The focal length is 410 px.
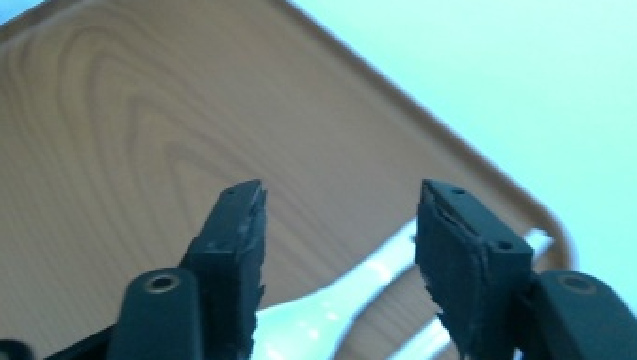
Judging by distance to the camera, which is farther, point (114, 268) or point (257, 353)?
point (114, 268)

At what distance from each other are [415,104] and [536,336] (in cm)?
18.6

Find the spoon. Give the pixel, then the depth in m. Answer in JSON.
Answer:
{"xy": [313, 328], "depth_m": 0.182}

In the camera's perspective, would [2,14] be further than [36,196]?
Yes

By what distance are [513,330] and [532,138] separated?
0.190m

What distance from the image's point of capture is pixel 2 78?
0.287m

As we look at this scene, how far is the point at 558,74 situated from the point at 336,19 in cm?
14.8

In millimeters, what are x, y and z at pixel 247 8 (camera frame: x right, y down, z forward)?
(-52, -125, 301)

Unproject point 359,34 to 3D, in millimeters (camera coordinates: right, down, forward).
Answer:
(28, -99, 284)

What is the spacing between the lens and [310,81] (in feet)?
0.864

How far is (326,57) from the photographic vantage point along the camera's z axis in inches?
10.70

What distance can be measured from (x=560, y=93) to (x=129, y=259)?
0.874ft

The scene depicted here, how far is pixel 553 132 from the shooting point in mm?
237

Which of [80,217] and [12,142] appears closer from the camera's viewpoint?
[80,217]

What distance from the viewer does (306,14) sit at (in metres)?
0.281

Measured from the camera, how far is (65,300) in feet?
0.682

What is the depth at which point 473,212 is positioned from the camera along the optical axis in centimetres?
8.6

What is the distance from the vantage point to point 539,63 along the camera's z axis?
26.1cm
